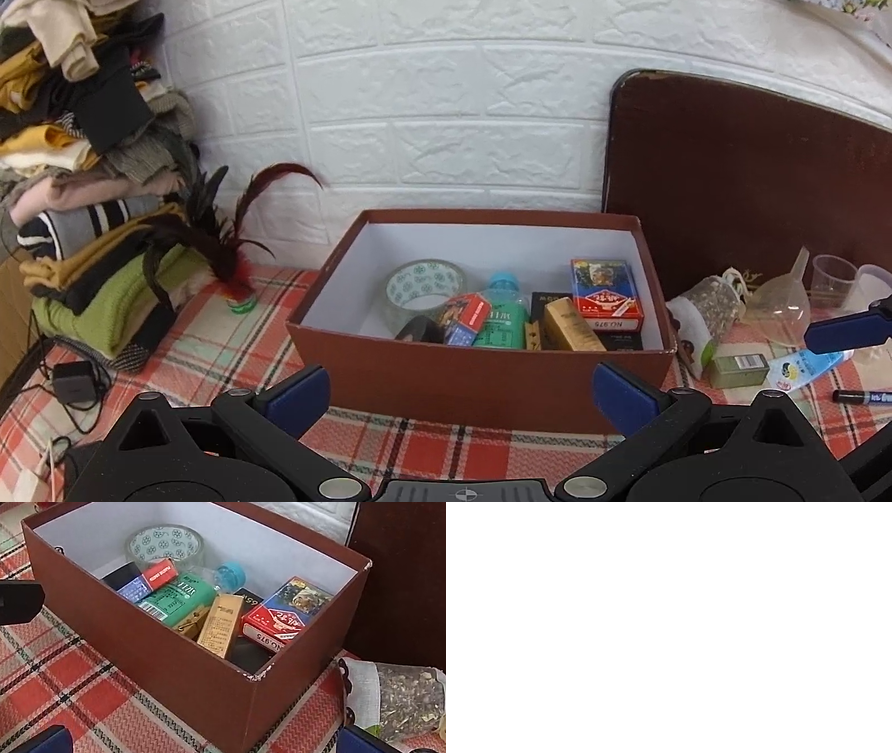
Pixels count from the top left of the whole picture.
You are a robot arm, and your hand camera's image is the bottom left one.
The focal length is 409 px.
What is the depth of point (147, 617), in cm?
27.7
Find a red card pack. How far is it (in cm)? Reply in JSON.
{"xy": [280, 613], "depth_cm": 34.7}
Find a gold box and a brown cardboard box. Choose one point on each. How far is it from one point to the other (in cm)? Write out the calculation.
Gold box: at (223, 624), depth ≈ 31.8 cm
Brown cardboard box: at (174, 670), depth ≈ 29.8 cm
Offset in the image plane ≈ 5.0 cm
Depth offset = 31.8 - 29.8 = 2.0 cm
Total distance = √(offset in the image plane² + depth offset²) = √(5.0² + 2.0²) = 5.4 cm
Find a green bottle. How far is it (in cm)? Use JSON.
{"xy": [182, 599], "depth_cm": 36.5}
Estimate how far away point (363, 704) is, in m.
0.31
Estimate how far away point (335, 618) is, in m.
0.32
